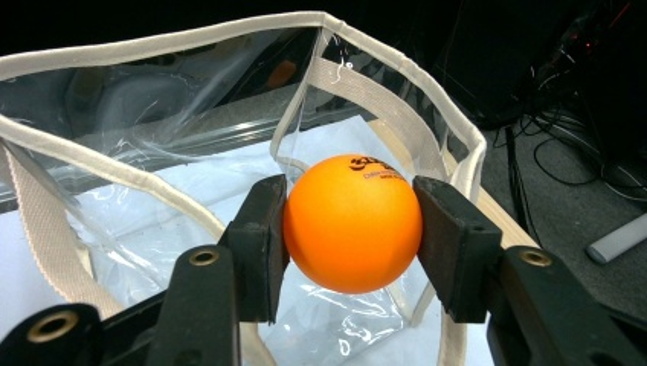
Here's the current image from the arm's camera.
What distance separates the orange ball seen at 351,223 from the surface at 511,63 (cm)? Roughly 150.1cm in a straight line.
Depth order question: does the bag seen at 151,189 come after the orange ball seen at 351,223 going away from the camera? yes
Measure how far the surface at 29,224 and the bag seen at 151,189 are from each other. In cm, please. I'd say 6.9cm.
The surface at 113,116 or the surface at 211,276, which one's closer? Closer: the surface at 211,276
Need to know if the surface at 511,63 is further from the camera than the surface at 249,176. yes
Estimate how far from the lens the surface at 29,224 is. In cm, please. About 16.1cm.
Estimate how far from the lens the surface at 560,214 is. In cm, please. Close to 124.9cm.
